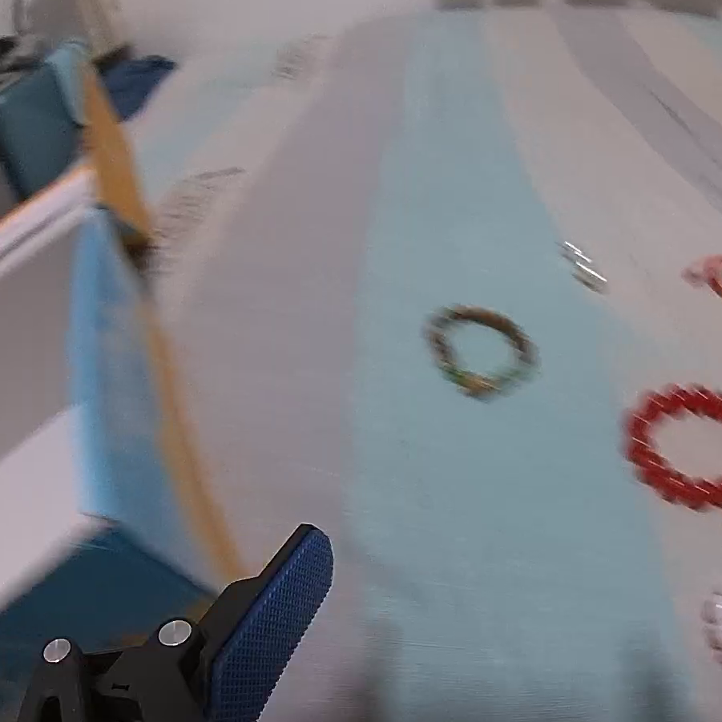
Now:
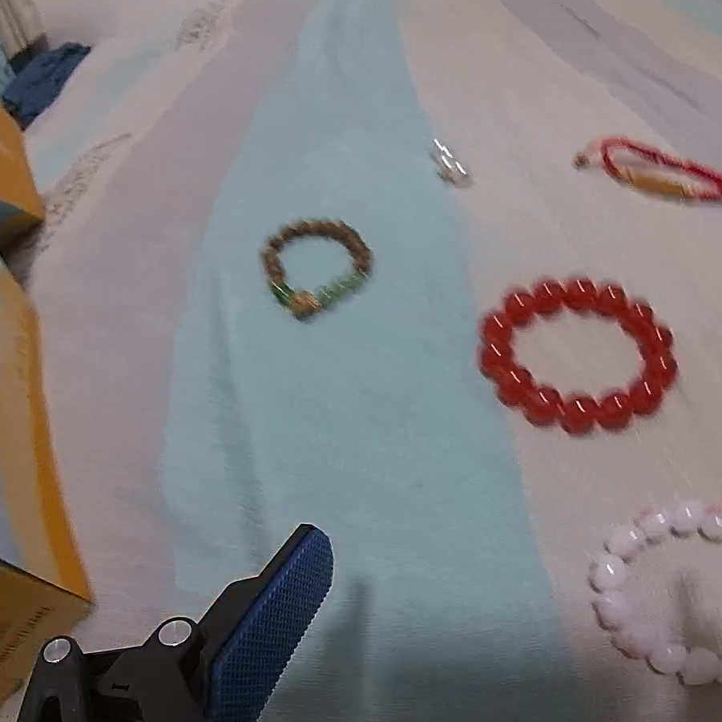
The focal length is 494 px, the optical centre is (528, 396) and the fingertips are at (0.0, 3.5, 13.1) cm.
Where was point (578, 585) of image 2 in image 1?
[694, 617]
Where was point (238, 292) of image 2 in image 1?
[409, 362]
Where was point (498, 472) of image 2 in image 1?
[640, 534]
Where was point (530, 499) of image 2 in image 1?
[663, 556]
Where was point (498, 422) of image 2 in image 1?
[639, 496]
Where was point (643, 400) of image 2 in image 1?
out of view
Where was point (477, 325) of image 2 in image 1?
[622, 418]
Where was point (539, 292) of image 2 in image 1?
[668, 395]
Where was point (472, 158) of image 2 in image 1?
[600, 262]
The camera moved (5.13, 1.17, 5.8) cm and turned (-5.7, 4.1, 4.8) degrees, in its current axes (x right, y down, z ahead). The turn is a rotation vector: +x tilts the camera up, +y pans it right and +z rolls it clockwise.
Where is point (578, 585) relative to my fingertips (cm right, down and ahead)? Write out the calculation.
In image 1: (694, 617)
Lens distortion: too large to triangulate
Depth by eye ≈ 14.9 cm
Right of the camera ≈ 1.6 cm
Down from the camera ≈ 6.0 cm
Offset = (right, down, depth) - fingertips = (1.6, 6.0, 14.9) - (0.0, 3.5, 13.1) = (1.6, 2.5, 1.8) cm
Between the fingers? no
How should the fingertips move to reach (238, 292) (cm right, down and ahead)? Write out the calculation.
In image 1: (409, 362)
Lens distortion: too large to triangulate
Depth by eye ≈ 20.5 cm
Right of the camera ≈ -14.0 cm
Down from the camera ≈ -5.0 cm
Offset = (right, down, depth) - fingertips = (-14.0, -5.0, 20.5) - (0.0, 3.5, 13.1) = (-14.0, -8.5, 7.4) cm
Between the fingers? no
